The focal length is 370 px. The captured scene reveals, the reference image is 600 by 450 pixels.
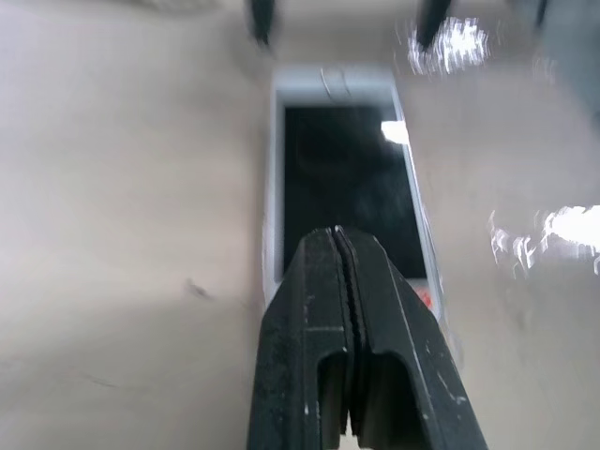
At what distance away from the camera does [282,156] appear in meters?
0.152

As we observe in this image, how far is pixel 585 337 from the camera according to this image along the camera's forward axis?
0.368 ft

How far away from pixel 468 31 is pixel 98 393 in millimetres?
244

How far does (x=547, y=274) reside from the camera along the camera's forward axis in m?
0.124

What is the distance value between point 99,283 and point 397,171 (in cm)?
11.6

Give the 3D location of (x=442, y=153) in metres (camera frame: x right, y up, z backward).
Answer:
(0.060, 0.031, -0.156)

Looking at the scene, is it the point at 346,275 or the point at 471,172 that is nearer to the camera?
the point at 346,275

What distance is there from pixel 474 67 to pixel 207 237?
0.161 m

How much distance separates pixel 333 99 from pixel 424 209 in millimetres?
68

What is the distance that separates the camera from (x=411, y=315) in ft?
0.209

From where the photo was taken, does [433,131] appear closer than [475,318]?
No

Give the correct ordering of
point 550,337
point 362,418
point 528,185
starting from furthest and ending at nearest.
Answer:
point 528,185, point 550,337, point 362,418

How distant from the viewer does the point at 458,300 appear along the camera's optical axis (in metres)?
0.120

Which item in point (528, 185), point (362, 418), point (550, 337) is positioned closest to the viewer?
point (362, 418)

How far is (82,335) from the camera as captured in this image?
113 mm

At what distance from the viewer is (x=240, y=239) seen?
13.2 centimetres

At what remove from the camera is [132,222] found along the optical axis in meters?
0.137

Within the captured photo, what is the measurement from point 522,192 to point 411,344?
0.372 feet

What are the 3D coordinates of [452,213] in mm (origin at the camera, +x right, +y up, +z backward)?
(57, 5, -139)

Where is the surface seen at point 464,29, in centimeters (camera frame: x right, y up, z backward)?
(9.4, 11.3, -20.9)

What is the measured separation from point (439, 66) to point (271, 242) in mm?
134

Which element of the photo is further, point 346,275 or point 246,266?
point 246,266

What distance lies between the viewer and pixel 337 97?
0.172 metres
